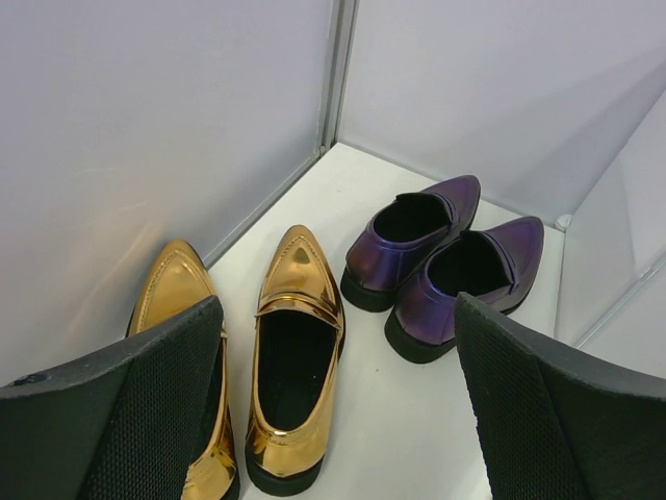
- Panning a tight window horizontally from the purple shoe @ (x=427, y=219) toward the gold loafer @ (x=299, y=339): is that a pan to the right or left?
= left
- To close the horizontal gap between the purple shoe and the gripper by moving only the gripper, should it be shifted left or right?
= right
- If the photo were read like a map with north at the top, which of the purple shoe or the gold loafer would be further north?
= the purple shoe
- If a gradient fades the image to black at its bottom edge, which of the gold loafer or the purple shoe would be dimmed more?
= the gold loafer
